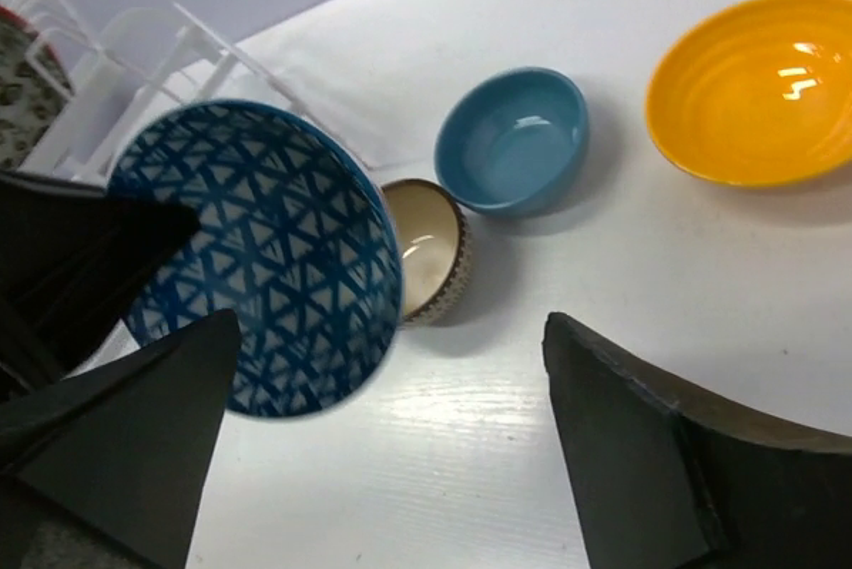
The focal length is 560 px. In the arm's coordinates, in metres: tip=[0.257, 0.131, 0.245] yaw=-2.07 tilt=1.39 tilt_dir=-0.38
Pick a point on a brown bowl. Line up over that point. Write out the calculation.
Brown bowl: pixel (432, 228)
Where the gripper would land: (625, 446)
Error right in the picture ≈ -0.111 m
Error up in the picture ≈ 0.165 m
Picture right, in the arm's axes = (cos(yaw), sin(yaw)) = (cos(-2.07), sin(-2.07)) = (-0.479, -0.878)
Picture up, in the arm's axes = (-sin(yaw), cos(yaw)) = (0.878, -0.479)
Move = error right × picture right + error up × picture up = -0.111 × (-0.479, -0.878) + 0.165 × (0.878, -0.479) = (0.198, 0.018) m
Goal = tip + move = (0.257, 0.131) + (0.198, 0.018) = (0.455, 0.149) m
Length of the move = √(0.198² + 0.018²) = 0.199 m
Lined up before moving (within 0.02 m)? 0.199 ≥ 0.02, so no
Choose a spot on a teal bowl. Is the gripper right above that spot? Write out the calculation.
Teal bowl: pixel (512, 143)
Where the gripper would land: (625, 446)
Error right in the picture ≈ -0.046 m
Error up in the picture ≈ 0.230 m
Picture right, in the arm's axes = (cos(yaw), sin(yaw)) = (cos(-2.07), sin(-2.07)) = (-0.479, -0.878)
Picture up, in the arm's axes = (-sin(yaw), cos(yaw)) = (0.878, -0.479)
Move = error right × picture right + error up × picture up = -0.046 × (-0.479, -0.878) + 0.230 × (0.878, -0.479) = (0.224, -0.070) m
Goal = tip + move = (0.257, 0.131) + (0.224, -0.070) = (0.481, 0.061) m
Length of the move = √(0.224² + (-0.070)²) = 0.235 m
Lined up (within 0.02 m)? 0.235 ≥ 0.02, so no
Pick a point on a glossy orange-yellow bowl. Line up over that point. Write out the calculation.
Glossy orange-yellow bowl: pixel (748, 100)
Where the gripper would land: (625, 446)
Error right in the picture ≈ 0.112 m
Error up in the picture ≈ 0.192 m
Picture right, in the arm's axes = (cos(yaw), sin(yaw)) = (cos(-2.07), sin(-2.07)) = (-0.479, -0.878)
Picture up, in the arm's axes = (-sin(yaw), cos(yaw)) = (0.878, -0.479)
Move = error right × picture right + error up × picture up = 0.112 × (-0.479, -0.878) + 0.192 × (0.878, -0.479) = (0.115, -0.190) m
Goal = tip + move = (0.257, 0.131) + (0.115, -0.190) = (0.372, -0.059) m
Length of the move = √(0.115² + (-0.190)²) = 0.222 m
Lined up before moving (within 0.02 m)? 0.222 ≥ 0.02, so no
